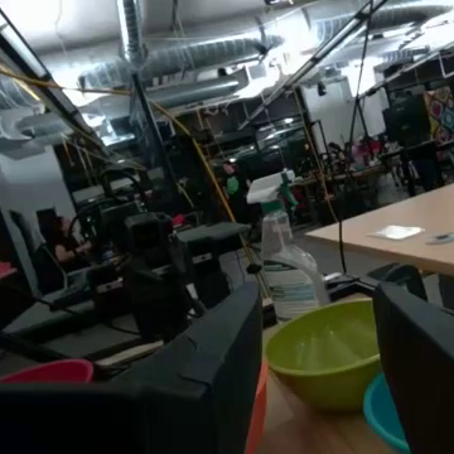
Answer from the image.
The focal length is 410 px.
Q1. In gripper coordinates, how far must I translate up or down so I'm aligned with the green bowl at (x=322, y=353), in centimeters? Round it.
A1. 28 cm down

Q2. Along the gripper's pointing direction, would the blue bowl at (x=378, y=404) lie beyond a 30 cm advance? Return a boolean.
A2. false

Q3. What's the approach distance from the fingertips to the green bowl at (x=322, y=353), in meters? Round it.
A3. 0.34 m

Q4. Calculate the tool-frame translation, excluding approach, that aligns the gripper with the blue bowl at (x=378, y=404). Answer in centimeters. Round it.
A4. 8 cm to the right and 21 cm down

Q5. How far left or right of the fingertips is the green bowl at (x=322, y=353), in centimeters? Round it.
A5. 5 cm to the right

